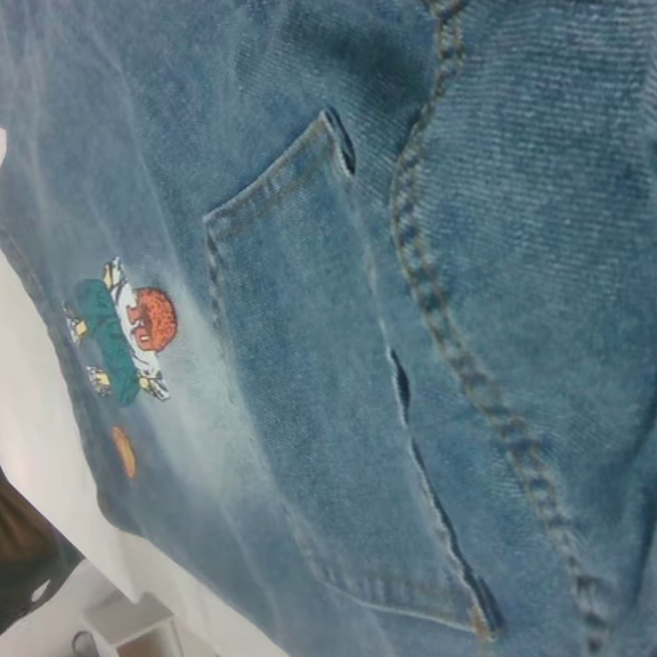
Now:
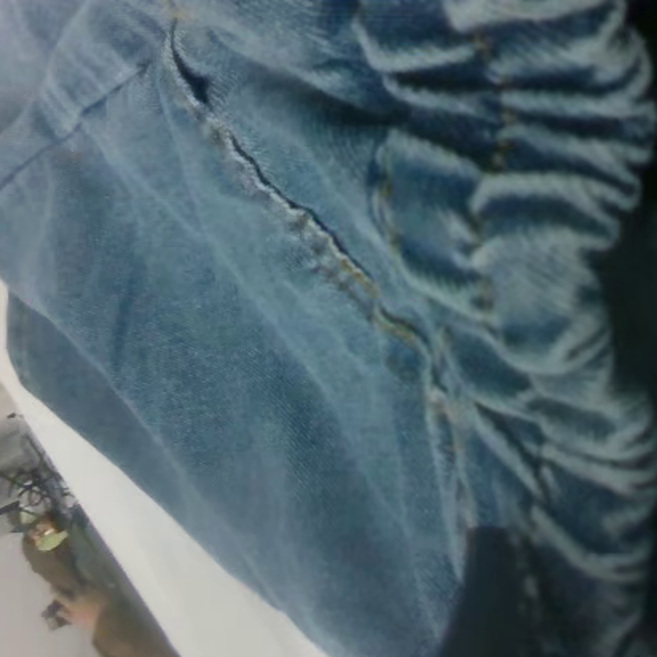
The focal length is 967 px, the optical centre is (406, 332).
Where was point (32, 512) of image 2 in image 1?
out of view
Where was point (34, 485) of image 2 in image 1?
out of view
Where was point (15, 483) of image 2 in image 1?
out of view
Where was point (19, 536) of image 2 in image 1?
out of view
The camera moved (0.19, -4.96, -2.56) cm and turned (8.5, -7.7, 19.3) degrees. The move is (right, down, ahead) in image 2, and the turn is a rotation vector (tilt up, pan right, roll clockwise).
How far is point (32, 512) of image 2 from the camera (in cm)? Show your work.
Same point in image 1: out of view, so can't triangulate
Depth by eye ≈ 233.6 cm
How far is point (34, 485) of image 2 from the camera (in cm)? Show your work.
Same point in image 1: out of view, so can't triangulate
Depth by eye ≈ 212.6 cm
